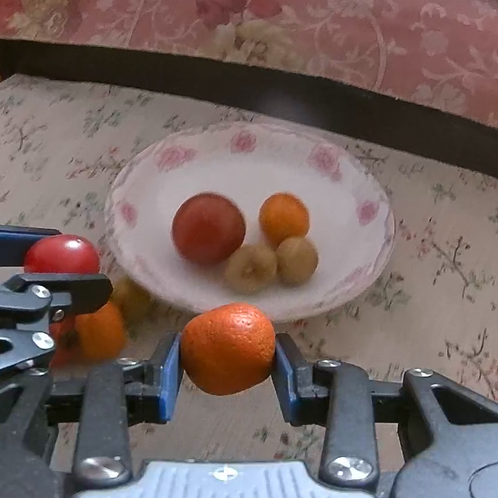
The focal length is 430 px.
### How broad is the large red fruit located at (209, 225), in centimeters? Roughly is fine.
~4 centimetres

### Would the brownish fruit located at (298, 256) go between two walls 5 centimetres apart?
yes

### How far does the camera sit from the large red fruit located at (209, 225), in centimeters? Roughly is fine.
~24 centimetres

